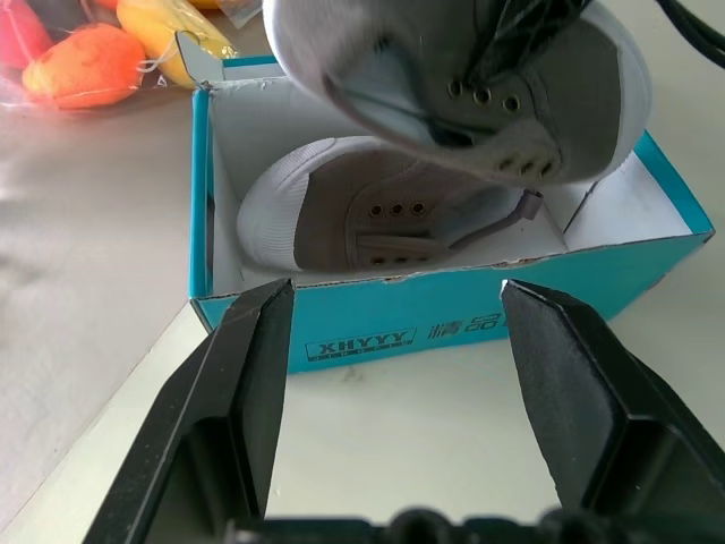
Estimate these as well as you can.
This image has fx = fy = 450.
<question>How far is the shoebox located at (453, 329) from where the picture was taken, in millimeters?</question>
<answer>about 208 mm</answer>
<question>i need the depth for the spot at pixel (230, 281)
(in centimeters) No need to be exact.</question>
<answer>about 19 cm</answer>
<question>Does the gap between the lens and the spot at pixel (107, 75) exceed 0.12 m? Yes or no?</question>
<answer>yes</answer>
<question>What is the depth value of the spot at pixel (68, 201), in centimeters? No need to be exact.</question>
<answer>about 25 cm</answer>
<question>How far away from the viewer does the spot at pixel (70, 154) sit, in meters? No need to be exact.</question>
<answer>about 0.27 m</answer>
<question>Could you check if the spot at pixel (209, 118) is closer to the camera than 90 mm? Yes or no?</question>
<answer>no</answer>
